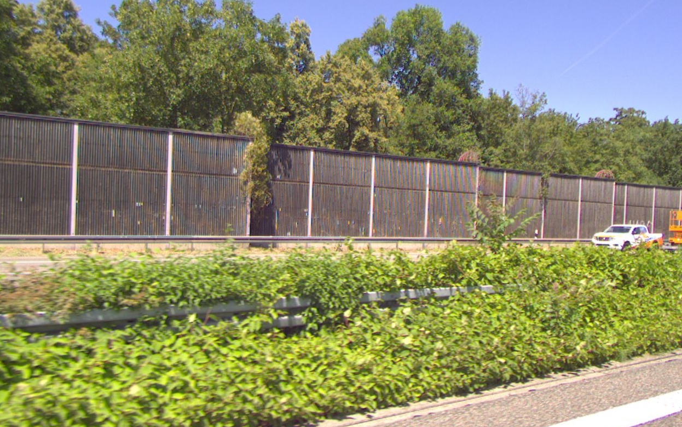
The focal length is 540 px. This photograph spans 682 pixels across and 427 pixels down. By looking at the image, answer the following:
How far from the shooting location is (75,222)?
22.6 m

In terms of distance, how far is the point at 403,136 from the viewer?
4557 cm

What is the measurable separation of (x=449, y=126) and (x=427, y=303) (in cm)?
4768

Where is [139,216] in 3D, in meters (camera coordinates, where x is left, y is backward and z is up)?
(9.11, -23.89, -0.14)

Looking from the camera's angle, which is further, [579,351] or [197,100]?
[197,100]

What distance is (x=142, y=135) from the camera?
23.9 metres

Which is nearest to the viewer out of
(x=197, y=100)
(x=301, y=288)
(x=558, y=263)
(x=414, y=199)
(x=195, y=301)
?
(x=195, y=301)

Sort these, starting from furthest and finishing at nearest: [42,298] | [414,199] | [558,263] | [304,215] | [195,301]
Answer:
[414,199] > [304,215] > [558,263] > [195,301] > [42,298]

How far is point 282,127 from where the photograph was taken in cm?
4504

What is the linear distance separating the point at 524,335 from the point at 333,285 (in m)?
2.15

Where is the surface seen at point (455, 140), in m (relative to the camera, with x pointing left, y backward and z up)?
(-10.71, -51.52, 6.54)

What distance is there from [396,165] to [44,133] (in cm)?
1911

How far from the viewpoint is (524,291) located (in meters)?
6.70

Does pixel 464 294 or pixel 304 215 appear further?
pixel 304 215

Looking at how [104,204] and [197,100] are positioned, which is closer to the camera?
[104,204]

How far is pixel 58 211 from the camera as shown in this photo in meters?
22.3

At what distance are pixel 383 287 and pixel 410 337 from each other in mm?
1002

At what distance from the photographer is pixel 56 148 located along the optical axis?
22.1 metres

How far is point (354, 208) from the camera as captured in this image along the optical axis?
103 feet

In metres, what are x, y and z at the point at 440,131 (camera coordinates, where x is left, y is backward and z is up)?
(-9.36, -51.54, 7.37)

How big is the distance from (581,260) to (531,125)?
3677 cm

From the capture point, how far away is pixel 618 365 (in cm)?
595

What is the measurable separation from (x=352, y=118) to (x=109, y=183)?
2971cm
